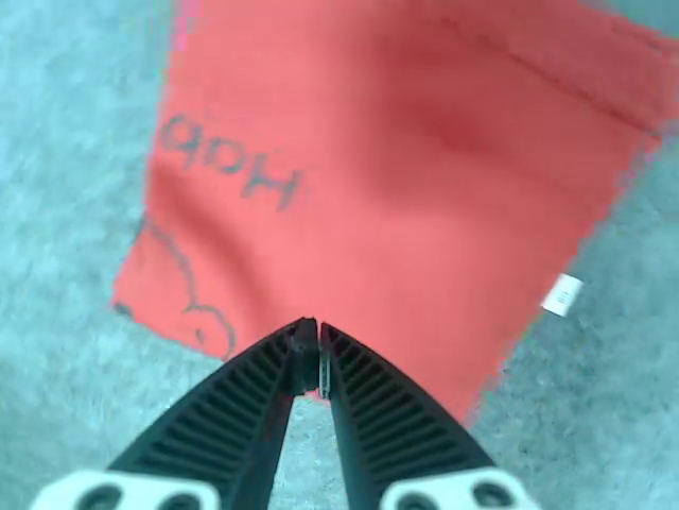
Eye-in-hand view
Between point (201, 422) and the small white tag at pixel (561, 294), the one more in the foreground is point (201, 422).
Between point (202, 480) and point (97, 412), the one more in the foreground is point (202, 480).
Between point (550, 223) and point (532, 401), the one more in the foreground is point (550, 223).
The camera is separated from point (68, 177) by 186 millimeters.
